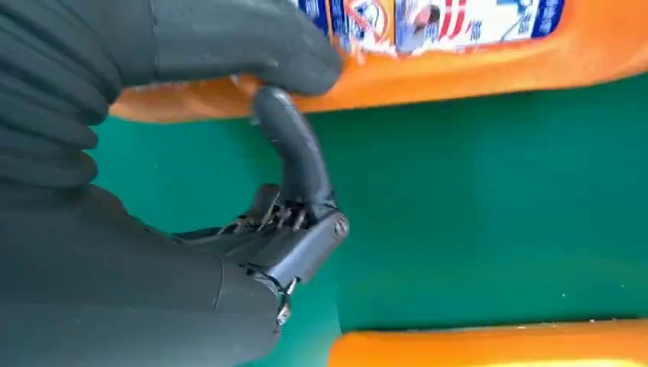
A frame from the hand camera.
Input: What's the camera's distance to the point at <593, 307>?
A: 7.0 cm B: 12.3 cm C: 4.0 cm D: 21.5 cm
Output: D
Input: the depth at the point at <622, 290>?
A: 9.7 cm B: 20.5 cm
Output: B
Input: Less than 43 cm between the lens and the point at <522, 318>?
A: Yes B: No
Output: A
Input: Estimate, in the real 3D scene, the distance from the point at <632, 303> to the point at <622, 290>.
A: 1.4 cm B: 3.0 cm
Output: A
